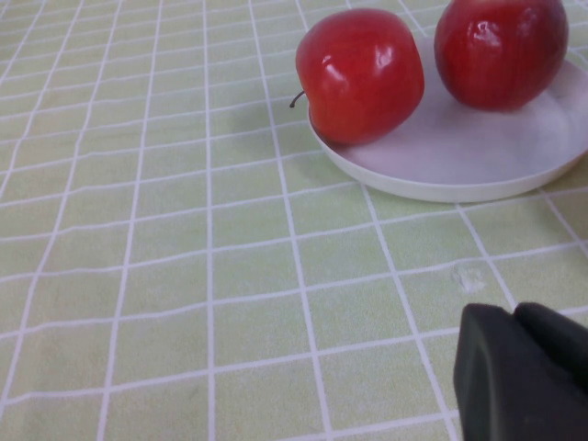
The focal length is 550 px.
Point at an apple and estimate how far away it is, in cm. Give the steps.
Position in the image: (358, 59)
Endpoints: (299, 76), (423, 76)
Size in pixels = 423 - 299 = 124 px
Physical size: about 7.4 cm
Distance = focal length * physical size / size in pixels = 550 * 7.4 / 124 = 32.8 cm
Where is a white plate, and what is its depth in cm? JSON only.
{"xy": [454, 152], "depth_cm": 35.0}
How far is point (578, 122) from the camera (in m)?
0.350
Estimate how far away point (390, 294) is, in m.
0.276
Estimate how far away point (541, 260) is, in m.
0.280
